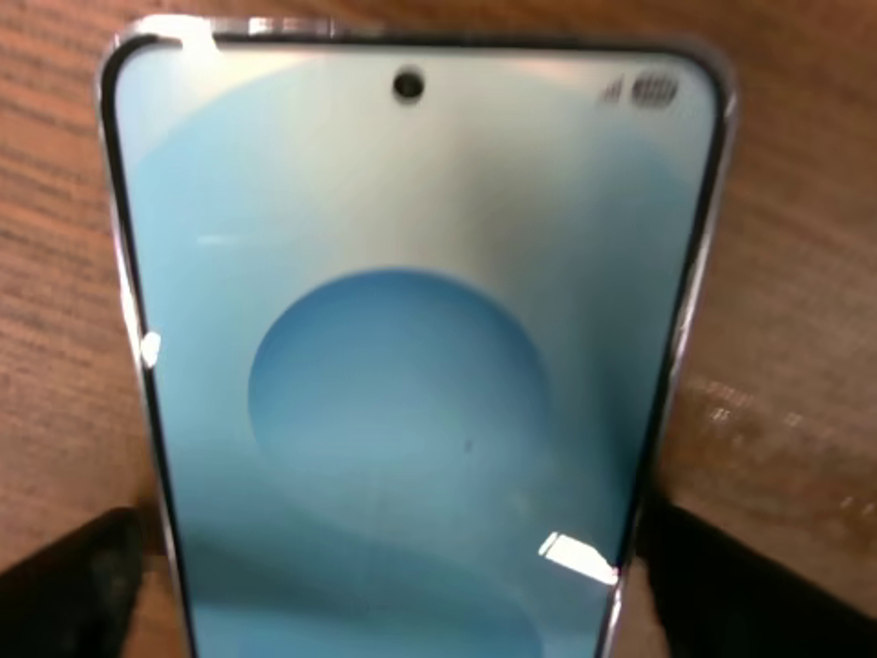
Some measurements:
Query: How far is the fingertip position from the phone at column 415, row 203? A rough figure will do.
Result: Around 5 cm to the phone at column 415, row 203.
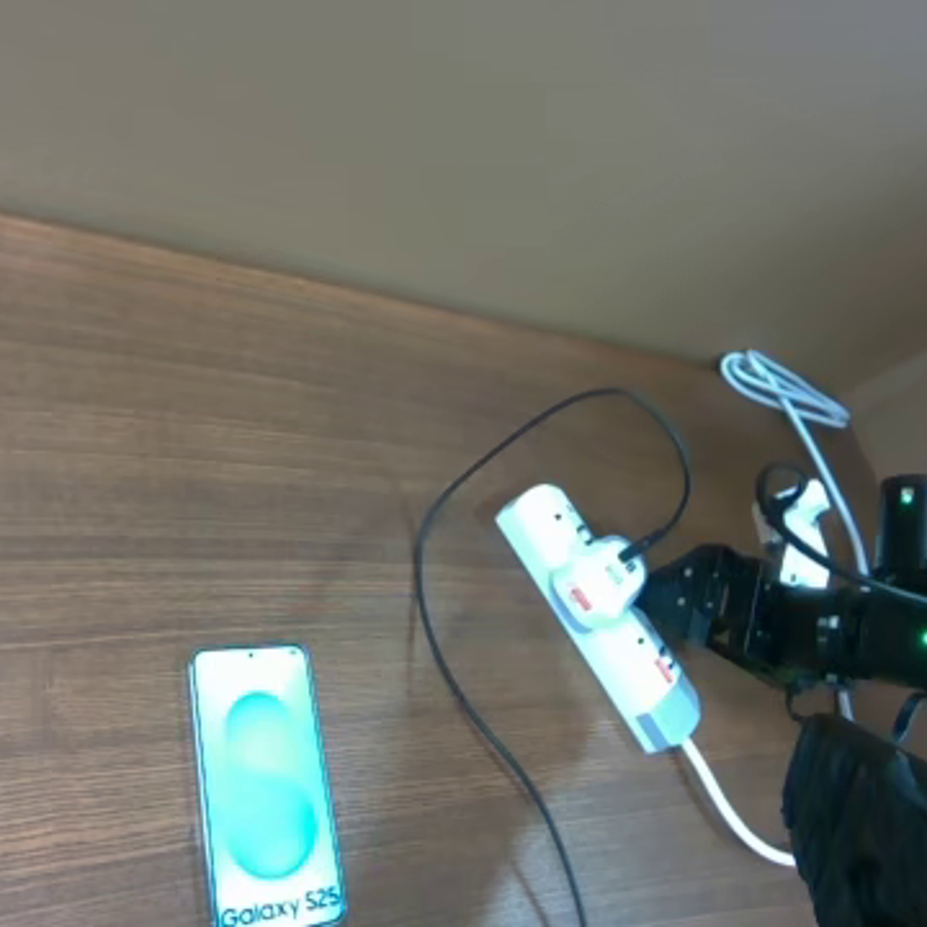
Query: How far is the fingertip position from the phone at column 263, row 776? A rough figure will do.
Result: Around 38 cm to the phone at column 263, row 776.
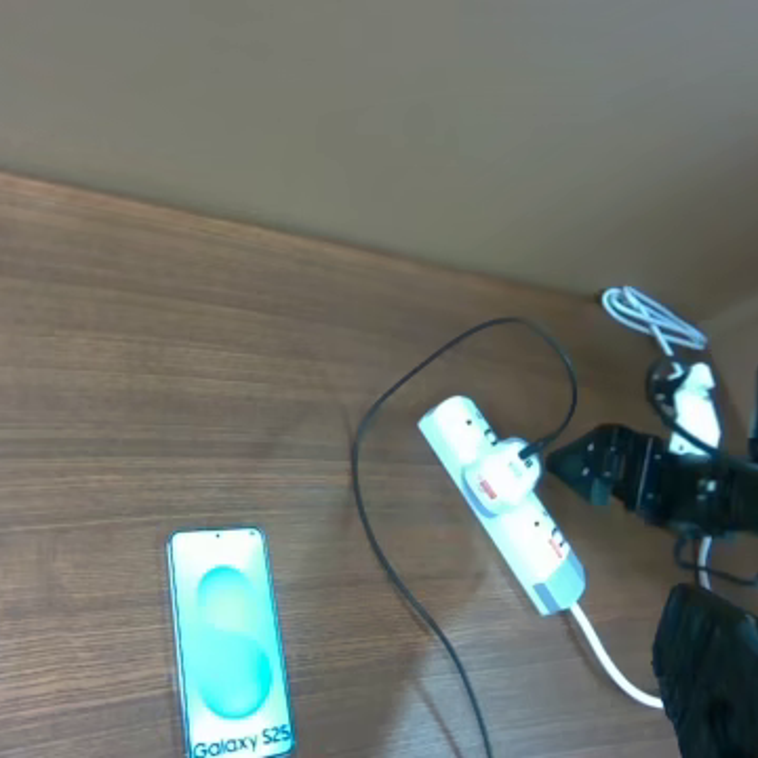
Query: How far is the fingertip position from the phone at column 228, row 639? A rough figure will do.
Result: Around 38 cm to the phone at column 228, row 639.
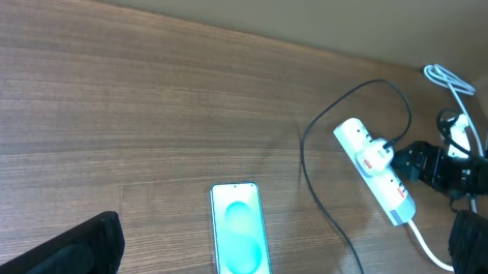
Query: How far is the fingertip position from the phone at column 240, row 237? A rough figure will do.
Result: Around 38 cm to the phone at column 240, row 237.
